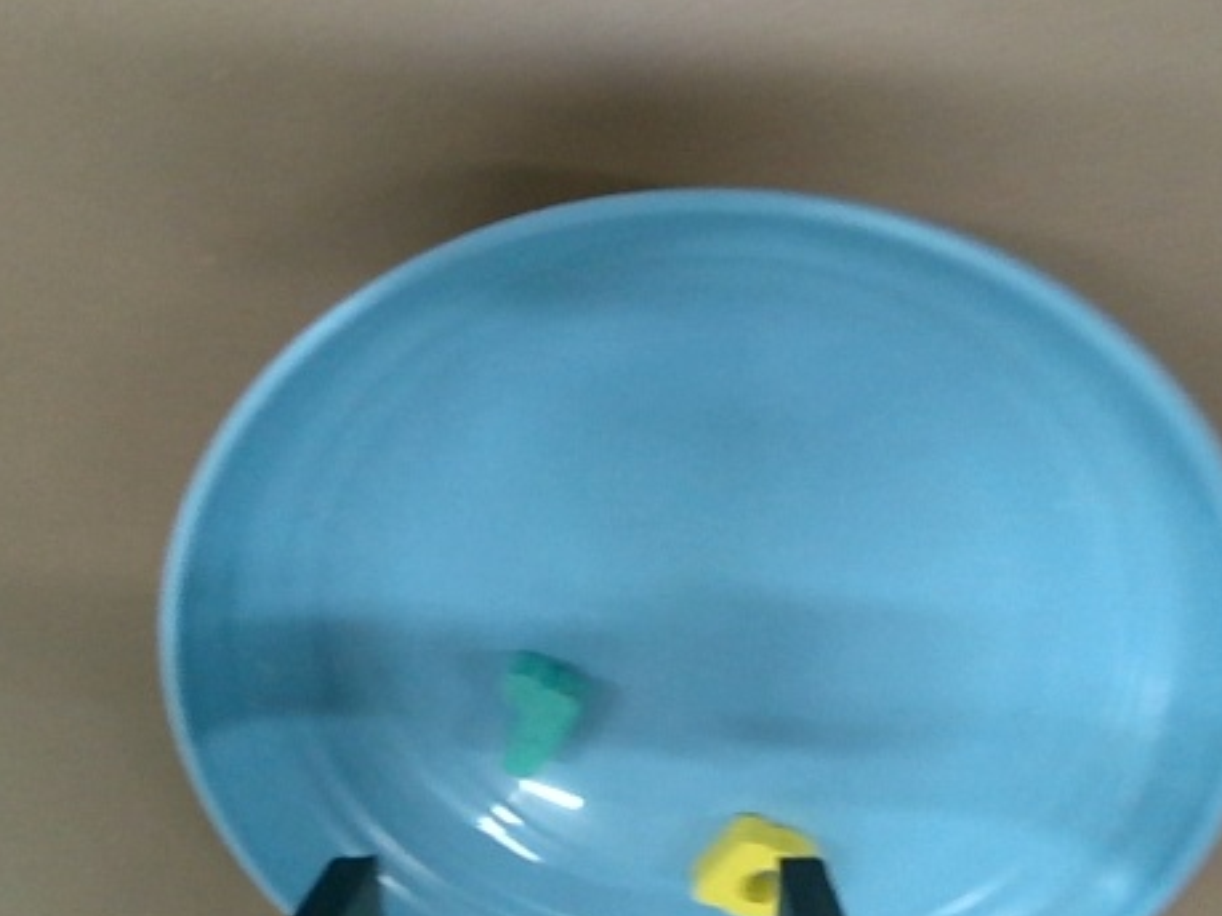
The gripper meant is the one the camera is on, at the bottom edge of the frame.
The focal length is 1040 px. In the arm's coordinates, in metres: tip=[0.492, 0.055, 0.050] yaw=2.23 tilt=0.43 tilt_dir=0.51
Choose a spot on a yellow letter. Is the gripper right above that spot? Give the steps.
Yellow letter: at (754, 866)
Where the gripper would land: (607, 689)
Error right in the picture ≈ 0.032 m
Error up in the picture ≈ -0.042 m
Picture right, in the arm's axes = (cos(yaw), sin(yaw)) = (cos(2.23), sin(2.23)) = (-0.612, 0.790)
Picture up, in the arm's axes = (-sin(yaw), cos(yaw)) = (-0.790, -0.612)
Move = error right × picture right + error up × picture up = 0.032 × (-0.612, 0.790) + (-0.042) × (-0.790, -0.612) = (0.014, 0.051) m
Target = tip + move = (0.492, 0.055) + (0.014, 0.051) = (0.506, 0.106) m
Length of the move = √(0.014² + 0.051²) = 0.053 m
Lined up (within 0.02 m)? 0.053 ≥ 0.02, so no
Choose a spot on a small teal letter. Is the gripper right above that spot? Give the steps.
Small teal letter: at (547, 706)
Where the gripper would land: (607, 689)
Error right in the picture ≈ -0.011 m
Error up in the picture ≈ 0.001 m
Picture right, in the arm's axes = (cos(yaw), sin(yaw)) = (cos(2.23), sin(2.23)) = (-0.612, 0.790)
Picture up, in the arm's axes = (-sin(yaw), cos(yaw)) = (-0.790, -0.612)
Move = error right × picture right + error up × picture up = -0.011 × (-0.612, 0.790) + 0.001 × (-0.790, -0.612) = (0.006, -0.009) m
Target = tip + move = (0.492, 0.055) + (0.006, -0.009) = (0.498, 0.046) m
Length of the move = √(0.006² + (-0.009)²) = 0.011 m
Lined up (within 0.02 m)? 0.011 < 0.02, so yes
